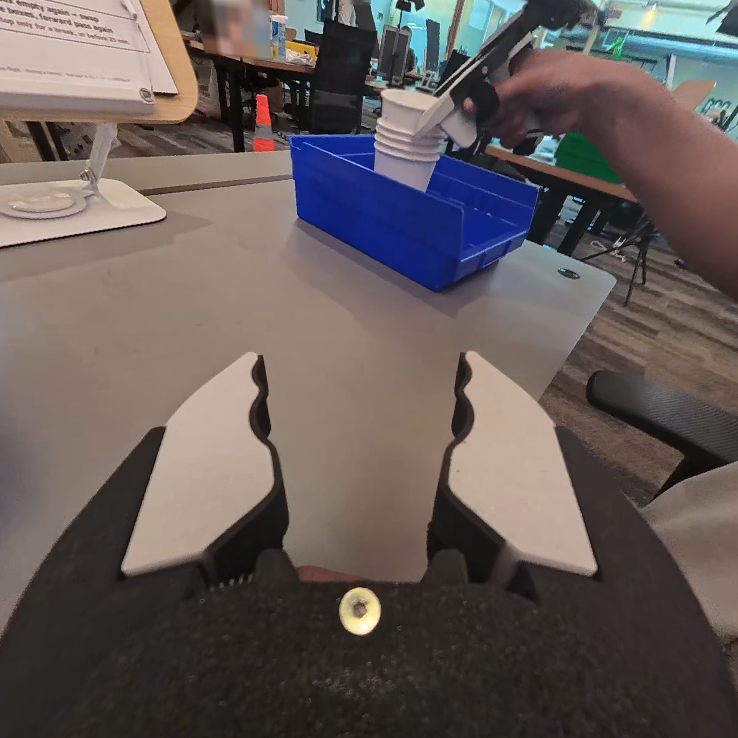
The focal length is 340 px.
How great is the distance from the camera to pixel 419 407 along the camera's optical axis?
271mm

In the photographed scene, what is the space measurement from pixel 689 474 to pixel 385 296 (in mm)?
414

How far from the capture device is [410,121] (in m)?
0.402

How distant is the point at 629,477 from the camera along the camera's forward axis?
3.928ft

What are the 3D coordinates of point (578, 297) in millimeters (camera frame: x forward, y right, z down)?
(478, 293, -100)

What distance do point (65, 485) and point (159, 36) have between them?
45.8 centimetres

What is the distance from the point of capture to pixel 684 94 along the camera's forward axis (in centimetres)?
179.0

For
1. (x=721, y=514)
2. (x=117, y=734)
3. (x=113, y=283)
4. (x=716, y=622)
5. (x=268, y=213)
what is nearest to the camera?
(x=117, y=734)

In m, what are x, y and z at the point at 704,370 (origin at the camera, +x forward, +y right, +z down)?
(1.817, 1.785, 0.010)

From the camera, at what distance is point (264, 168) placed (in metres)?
0.676

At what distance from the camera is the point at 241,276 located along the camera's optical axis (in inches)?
14.57

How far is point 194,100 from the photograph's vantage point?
393 millimetres

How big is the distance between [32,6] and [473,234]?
1.730 ft

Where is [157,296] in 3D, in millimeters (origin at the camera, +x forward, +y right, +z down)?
(321, -204, -70)

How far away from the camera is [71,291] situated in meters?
0.304

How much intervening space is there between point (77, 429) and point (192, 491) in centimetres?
20.2

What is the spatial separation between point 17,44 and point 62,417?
323 millimetres

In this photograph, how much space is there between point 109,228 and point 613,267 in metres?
3.251

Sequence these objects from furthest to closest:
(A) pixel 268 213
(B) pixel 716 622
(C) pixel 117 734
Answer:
(A) pixel 268 213 > (B) pixel 716 622 > (C) pixel 117 734

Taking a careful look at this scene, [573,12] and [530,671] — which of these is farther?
[573,12]

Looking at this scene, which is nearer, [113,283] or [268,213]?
[113,283]

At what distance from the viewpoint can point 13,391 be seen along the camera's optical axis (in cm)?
22.0

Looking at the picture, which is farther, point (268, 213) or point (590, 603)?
point (268, 213)
